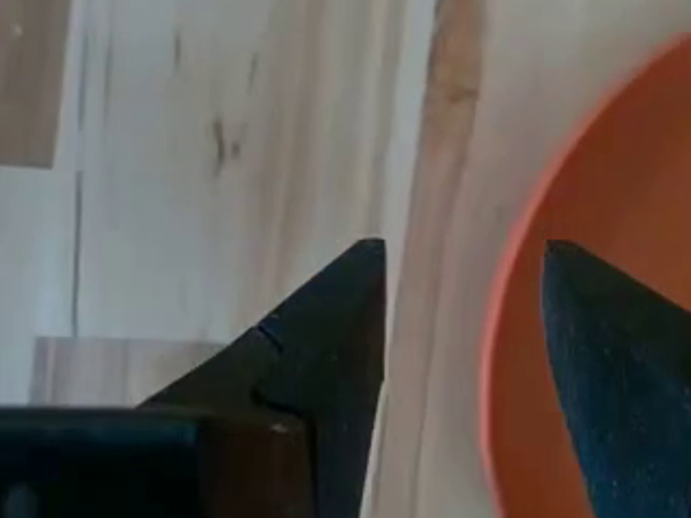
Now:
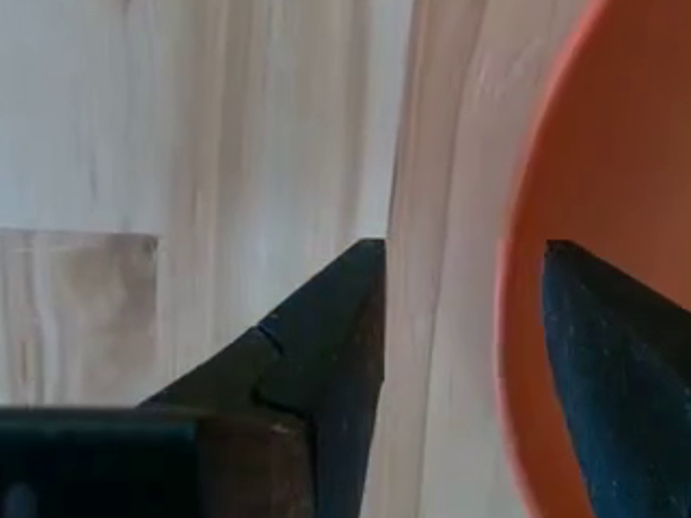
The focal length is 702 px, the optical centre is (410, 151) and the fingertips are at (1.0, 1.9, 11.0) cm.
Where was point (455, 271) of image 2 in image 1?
[440, 364]
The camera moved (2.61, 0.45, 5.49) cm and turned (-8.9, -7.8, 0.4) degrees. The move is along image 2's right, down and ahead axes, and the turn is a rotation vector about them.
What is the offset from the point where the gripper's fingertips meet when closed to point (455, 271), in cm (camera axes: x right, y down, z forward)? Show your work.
In image 1: (440, 364)
Lens distortion: small
With the camera's turn undone = (440, 364) rotated by (8.9, 7.8, -0.4) degrees = (535, 251)
Shift in x = 535 − 455 = 80 px
Pixels from centre = 535 − 410 = 125 px
Depth = (focal length × move right − pixels from centre × move ahead) ÷ shift = (702 × 2.61 − 125 × 5.49) ÷ 80 = (1832.22 − 686.25) ÷ 80 = 1145.97 ÷ 80 = 14.3 cm
Right of the camera = (x − centre x) × depth ÷ focal length = (455 − 410) × 14.3 ÷ 702 = 0.9 cm
Down from the camera = (y − centre y) × depth ÷ focal length = (271 − 151) × 14.3 ÷ 702 = 2.4 cm
Offset = (right, down, depth) − fingertips = (0.9, 2.4, 14.3) − (1.0, 1.9, 11.0) = (-0.1, 0.5, 3.3) cm
Between the fingers? no
